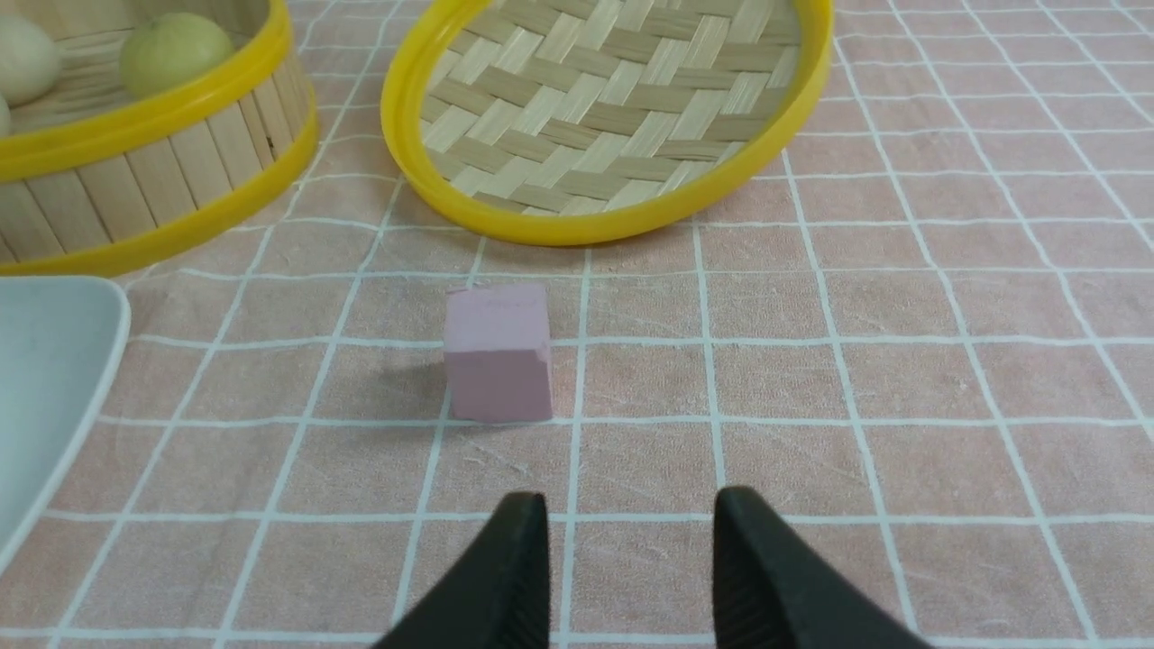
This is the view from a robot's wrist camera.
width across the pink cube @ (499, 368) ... 3.4cm
